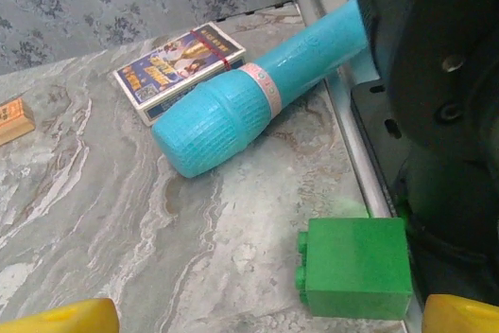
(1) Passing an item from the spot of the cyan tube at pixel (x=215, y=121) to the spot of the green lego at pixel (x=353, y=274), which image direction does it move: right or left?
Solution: right
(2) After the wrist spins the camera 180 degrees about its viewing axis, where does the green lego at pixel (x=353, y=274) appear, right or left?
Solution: left
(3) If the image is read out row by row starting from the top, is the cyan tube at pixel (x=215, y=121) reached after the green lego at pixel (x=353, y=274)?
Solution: no
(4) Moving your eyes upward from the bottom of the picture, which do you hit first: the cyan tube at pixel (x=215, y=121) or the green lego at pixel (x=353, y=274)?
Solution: the green lego
